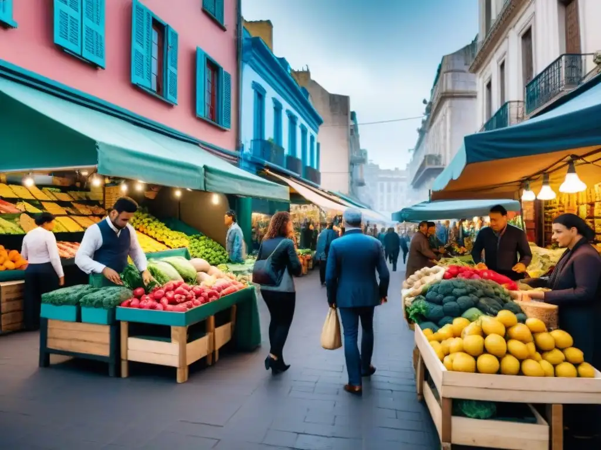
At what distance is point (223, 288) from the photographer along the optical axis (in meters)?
5.50

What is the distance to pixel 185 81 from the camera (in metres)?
10.1

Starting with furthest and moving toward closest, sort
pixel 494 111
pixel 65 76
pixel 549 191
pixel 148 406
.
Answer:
pixel 494 111
pixel 65 76
pixel 549 191
pixel 148 406

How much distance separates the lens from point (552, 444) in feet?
8.83

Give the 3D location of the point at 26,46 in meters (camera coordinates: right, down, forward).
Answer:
(-4.04, -2.64, 5.94)

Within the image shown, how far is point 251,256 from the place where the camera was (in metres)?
11.4

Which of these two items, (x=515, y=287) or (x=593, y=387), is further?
(x=515, y=287)

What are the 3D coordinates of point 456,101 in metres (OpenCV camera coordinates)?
(11.77, -9.33, 30.38)

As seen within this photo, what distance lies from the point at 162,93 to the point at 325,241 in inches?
230

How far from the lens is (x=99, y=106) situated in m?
7.21

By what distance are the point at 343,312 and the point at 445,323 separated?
3.41 ft

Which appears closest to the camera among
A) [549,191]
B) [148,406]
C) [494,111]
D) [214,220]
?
[148,406]

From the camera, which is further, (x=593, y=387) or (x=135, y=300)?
(x=135, y=300)

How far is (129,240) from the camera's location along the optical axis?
198 inches

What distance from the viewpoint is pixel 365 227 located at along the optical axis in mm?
25469

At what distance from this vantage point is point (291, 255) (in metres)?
4.55

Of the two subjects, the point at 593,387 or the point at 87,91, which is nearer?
the point at 593,387

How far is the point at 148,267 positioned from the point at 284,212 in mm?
2023

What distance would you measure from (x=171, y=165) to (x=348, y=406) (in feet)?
12.1

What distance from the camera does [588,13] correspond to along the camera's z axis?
991 cm

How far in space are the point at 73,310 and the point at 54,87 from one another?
12.6 feet

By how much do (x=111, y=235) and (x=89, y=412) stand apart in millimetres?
1995

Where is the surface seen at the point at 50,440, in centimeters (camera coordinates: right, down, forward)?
(-192, 166, 309)
